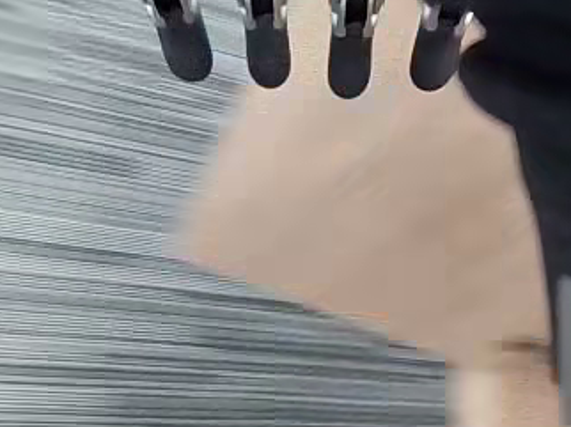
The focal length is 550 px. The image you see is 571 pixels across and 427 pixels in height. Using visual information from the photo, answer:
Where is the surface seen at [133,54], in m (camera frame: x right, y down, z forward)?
(-0.206, -0.217, 0.749)

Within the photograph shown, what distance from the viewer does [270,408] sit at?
0.636 meters

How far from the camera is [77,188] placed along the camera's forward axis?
0.640 m

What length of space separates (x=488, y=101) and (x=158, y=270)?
1.968 feet

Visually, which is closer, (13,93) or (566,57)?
(566,57)

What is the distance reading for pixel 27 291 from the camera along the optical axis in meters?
0.577

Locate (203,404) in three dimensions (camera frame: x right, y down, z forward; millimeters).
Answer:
(-89, 208, 607)

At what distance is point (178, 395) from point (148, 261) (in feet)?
0.499

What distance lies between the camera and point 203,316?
0.638m

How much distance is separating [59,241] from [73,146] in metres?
0.124

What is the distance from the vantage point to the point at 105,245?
2.044 ft

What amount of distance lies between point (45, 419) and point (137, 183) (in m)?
0.271

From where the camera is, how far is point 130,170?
0.670 metres

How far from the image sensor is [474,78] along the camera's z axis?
2.75 inches

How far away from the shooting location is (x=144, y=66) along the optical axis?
746mm

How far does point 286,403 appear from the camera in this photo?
64.6 centimetres

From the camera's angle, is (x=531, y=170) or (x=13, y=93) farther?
(x=13, y=93)

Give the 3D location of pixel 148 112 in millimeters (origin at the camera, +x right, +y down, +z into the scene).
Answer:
(-178, -132, 718)

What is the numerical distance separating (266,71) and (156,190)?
1.633 feet

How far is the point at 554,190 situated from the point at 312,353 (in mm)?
633
